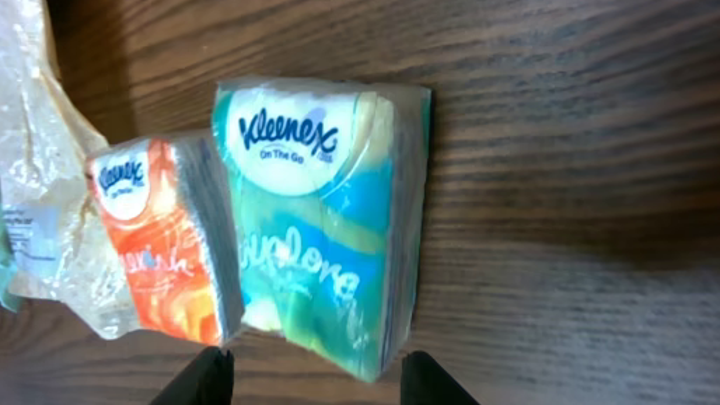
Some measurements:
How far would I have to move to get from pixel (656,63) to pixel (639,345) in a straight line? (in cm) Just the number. 6.2
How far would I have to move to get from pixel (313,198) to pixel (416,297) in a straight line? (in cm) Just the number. 5.1
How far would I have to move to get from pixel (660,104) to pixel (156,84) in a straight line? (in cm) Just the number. 15.6
